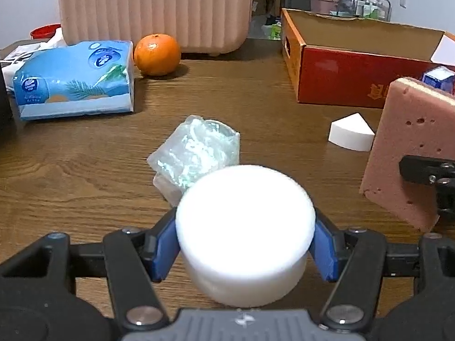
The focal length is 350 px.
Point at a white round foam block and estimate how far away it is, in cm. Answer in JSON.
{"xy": [246, 210], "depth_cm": 12.2}
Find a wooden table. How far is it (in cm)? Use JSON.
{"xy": [64, 173], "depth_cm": 27.0}
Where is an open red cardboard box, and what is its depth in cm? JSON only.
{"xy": [363, 81], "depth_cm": 39.1}
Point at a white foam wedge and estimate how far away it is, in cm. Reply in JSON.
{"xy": [352, 134], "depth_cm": 32.2}
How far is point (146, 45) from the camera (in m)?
0.433
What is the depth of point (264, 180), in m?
0.132
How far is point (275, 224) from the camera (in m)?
0.118
